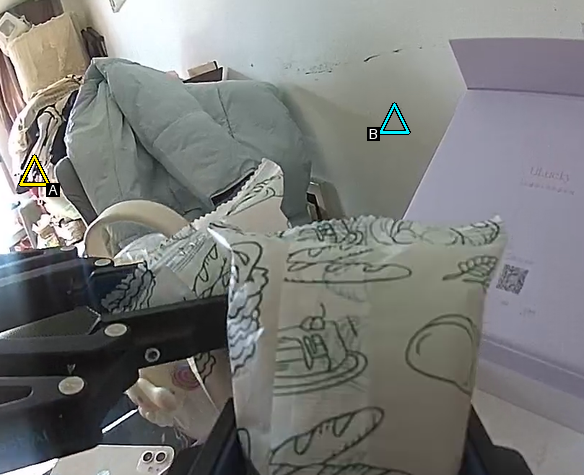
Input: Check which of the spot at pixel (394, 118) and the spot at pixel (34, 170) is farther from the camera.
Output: spot at pixel (34, 170)
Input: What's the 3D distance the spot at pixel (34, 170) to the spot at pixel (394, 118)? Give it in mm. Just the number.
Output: 2169
